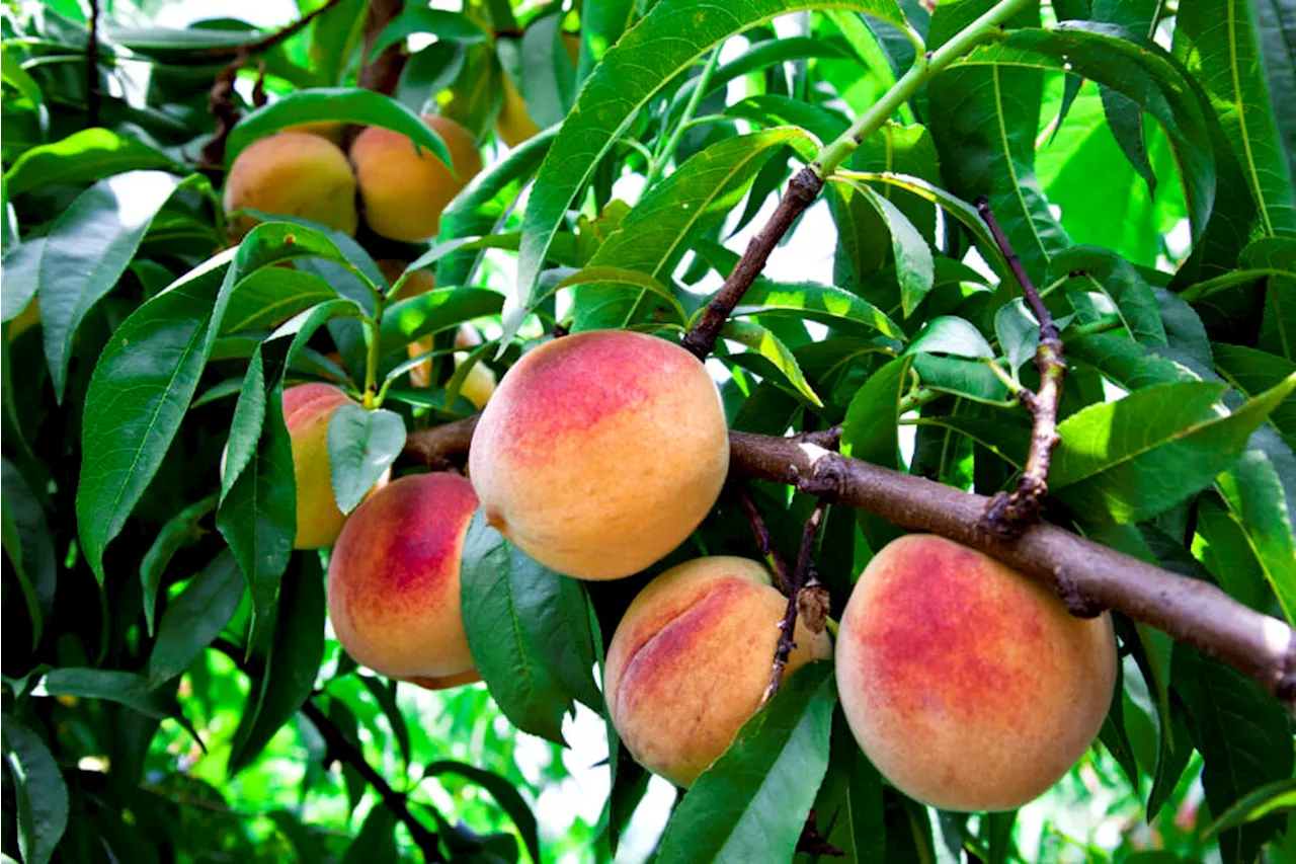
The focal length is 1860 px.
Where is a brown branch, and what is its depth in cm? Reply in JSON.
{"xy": [1038, 403], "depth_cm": 46.0}
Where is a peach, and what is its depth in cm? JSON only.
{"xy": [968, 675], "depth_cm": 44.8}
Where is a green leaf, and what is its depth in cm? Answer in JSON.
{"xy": [142, 401], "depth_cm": 53.9}
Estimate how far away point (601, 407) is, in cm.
49.0
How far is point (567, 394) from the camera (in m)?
0.49
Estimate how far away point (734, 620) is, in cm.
49.8
